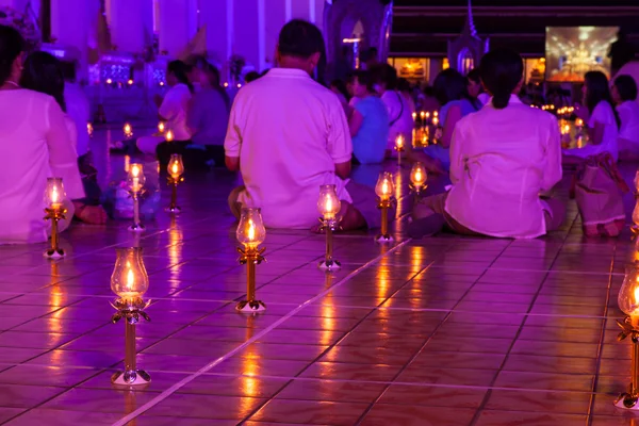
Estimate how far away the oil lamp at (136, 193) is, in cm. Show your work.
Edge pixels: (136, 162), (136, 231)
Physical span ≈ 39.6 cm
Span in the image = 231 − 162 = 69 px
Focal length ≈ 1610 px
Distance = focal length × physical span ÷ span in the image = 1610 × 39.6 ÷ 69 = 924.0 cm
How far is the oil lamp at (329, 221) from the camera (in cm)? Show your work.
Edge pixels: (329, 184), (329, 270)
Physical span ≈ 39.6 cm
Span in the image = 270 − 184 = 86 px
Distance = focal length × physical span ÷ span in the image = 1610 × 39.6 ÷ 86 = 741.3 cm
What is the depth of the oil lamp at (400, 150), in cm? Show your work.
Edge pixels: (400, 134), (399, 166)
Physical span ≈ 32.9 cm
Span in the image = √((400 − 399)² + (166 − 134)²) = 32 px
Distance = focal length × physical span ÷ span in the image = 1610 × 32.9 ÷ 32 = 1655.3 cm
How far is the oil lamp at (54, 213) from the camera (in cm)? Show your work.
Edge pixels: (56, 177), (56, 258)
Physical span ≈ 39.9 cm
Span in the image = 258 − 177 = 81 px
Distance = focal length × physical span ÷ span in the image = 1610 × 39.9 ÷ 81 = 793.1 cm
